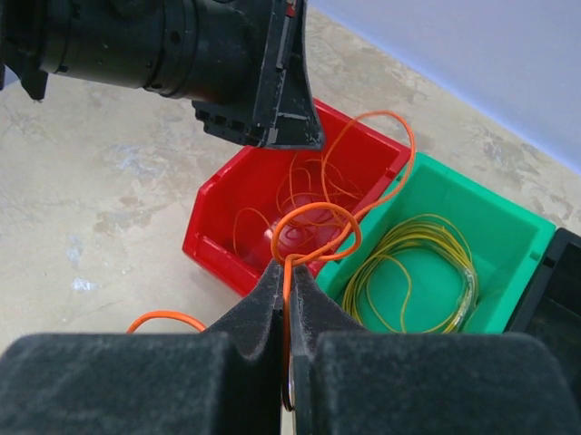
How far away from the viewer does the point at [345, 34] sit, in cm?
Maybe 54 centimetres.
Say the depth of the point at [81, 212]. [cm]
Somewhere near 41 centimetres.
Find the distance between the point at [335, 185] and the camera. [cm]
About 40 centimetres.
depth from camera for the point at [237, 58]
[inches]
I'd say 9 inches.
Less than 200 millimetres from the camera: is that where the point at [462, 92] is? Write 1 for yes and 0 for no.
0
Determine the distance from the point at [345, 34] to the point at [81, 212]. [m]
roughly 0.41 metres
